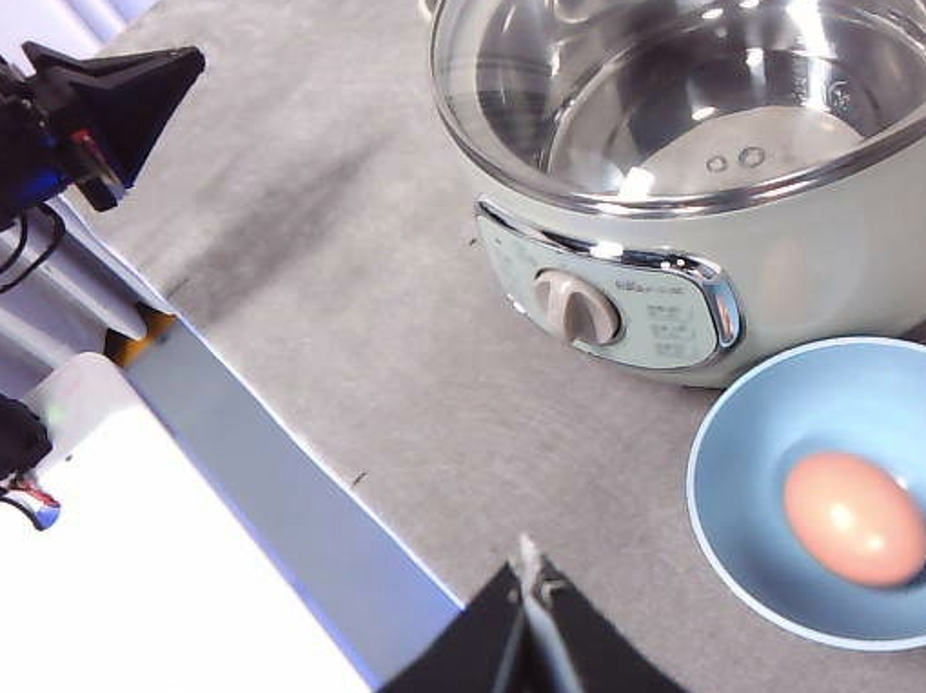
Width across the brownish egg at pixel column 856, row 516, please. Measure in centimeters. 4.1
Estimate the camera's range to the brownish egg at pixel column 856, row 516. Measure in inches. 12.0
